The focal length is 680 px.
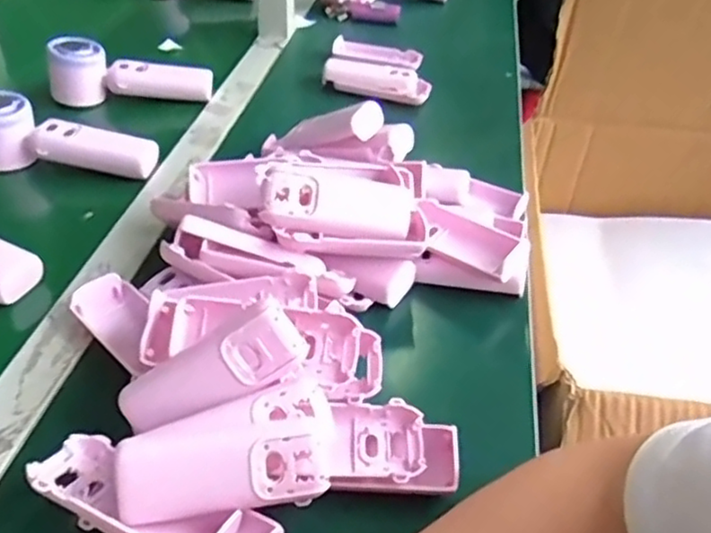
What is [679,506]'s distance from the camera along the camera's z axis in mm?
268

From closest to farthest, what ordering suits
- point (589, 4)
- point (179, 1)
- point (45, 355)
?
point (45, 355), point (589, 4), point (179, 1)

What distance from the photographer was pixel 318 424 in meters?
0.363

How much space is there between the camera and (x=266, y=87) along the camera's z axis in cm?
84.6

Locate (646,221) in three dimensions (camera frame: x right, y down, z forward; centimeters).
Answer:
(35.3, -5.5, 81.7)

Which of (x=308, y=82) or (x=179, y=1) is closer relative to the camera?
(x=308, y=82)

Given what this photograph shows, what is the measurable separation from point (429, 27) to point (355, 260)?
2.138ft

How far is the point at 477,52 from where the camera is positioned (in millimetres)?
925

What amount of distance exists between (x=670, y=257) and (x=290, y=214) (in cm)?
51.7

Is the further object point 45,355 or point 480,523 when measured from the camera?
point 45,355

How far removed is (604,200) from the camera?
0.879m

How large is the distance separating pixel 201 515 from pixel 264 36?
2.248 ft

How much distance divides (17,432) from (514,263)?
349mm

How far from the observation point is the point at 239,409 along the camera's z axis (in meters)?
0.361

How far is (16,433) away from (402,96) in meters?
0.510

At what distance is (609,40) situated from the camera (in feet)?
2.345

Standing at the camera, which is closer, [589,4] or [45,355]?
[45,355]

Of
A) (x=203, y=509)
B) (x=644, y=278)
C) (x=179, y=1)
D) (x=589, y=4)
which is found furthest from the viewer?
(x=179, y=1)

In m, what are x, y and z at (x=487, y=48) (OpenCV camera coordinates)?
(0.177, -0.291, 0.907)

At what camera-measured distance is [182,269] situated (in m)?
0.472

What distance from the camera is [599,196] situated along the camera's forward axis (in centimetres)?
87.4

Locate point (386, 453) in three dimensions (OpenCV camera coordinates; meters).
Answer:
(0.018, 0.107, 0.385)

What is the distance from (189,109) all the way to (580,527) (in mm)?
598
